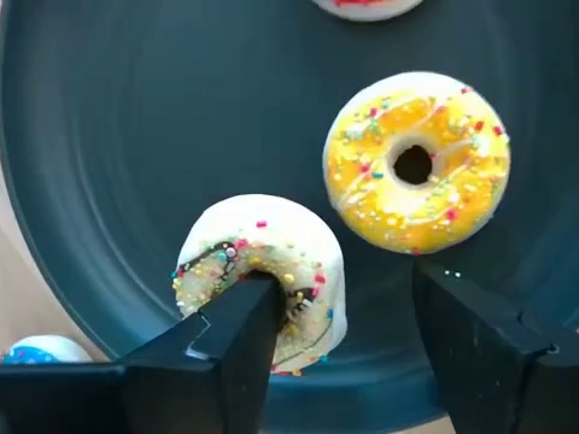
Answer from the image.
Quick one: the point at (518, 350) nearer the lens than the point at (381, 119)? -> Yes.
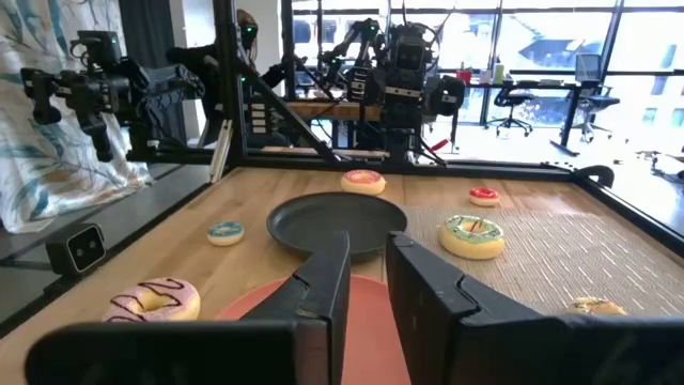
Quick one: the point at (481, 302) nearer the lens than the point at (611, 213)? -> Yes.
